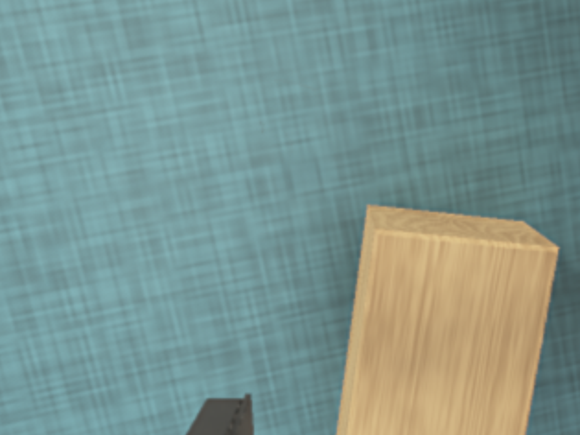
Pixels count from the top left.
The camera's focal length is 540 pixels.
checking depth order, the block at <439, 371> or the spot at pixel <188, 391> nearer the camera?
the block at <439, 371>
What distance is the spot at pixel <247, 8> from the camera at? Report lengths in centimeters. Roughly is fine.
approximately 15 cm
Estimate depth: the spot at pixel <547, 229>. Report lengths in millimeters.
approximately 159 mm
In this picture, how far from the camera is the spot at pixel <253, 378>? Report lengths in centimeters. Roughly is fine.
approximately 18 cm
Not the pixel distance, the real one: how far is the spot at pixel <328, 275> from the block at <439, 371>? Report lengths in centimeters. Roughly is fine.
approximately 4 cm
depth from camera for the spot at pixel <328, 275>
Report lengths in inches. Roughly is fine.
approximately 7 in
